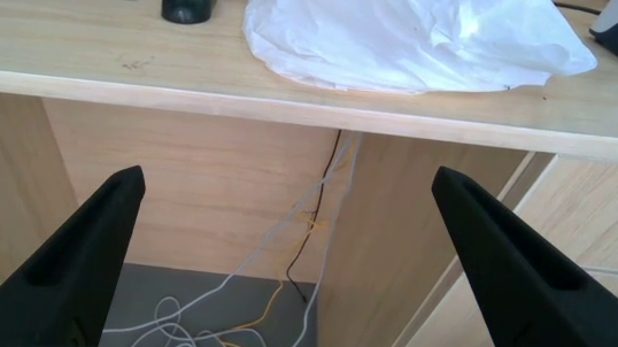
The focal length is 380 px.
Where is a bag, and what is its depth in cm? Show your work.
Position in the image: (415, 25)
Opposite edges: (246, 36), (578, 36)
Size in pixels = 578 - 246 = 332 px
Physical size: about 23.4 cm
Distance from the camera = focal length * physical size / size in pixels = 380 * 23.4 / 332 = 26.8 cm
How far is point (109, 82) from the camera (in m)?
0.272
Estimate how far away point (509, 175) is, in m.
0.331
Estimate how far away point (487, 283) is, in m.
0.103
